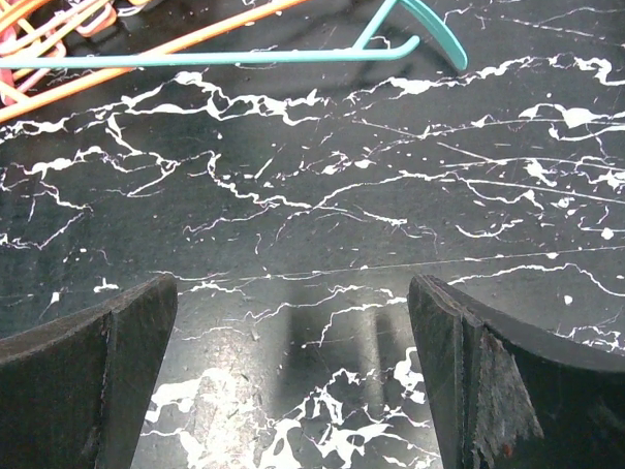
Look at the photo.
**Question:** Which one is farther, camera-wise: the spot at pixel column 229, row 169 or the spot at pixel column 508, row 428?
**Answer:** spot at pixel column 229, row 169

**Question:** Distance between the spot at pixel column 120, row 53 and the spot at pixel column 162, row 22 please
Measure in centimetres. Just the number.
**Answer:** 4.1

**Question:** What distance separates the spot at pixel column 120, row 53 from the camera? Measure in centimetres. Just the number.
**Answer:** 31.6

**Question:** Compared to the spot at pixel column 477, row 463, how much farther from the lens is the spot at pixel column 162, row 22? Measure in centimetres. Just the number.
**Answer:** 22.9

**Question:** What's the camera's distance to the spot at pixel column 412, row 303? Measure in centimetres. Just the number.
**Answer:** 14.6

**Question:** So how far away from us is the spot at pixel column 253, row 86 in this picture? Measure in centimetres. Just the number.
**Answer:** 29.4

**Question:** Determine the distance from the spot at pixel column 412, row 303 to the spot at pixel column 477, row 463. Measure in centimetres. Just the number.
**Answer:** 6.2

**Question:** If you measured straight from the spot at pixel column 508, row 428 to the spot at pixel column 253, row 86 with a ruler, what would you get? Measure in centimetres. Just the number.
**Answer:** 27.3

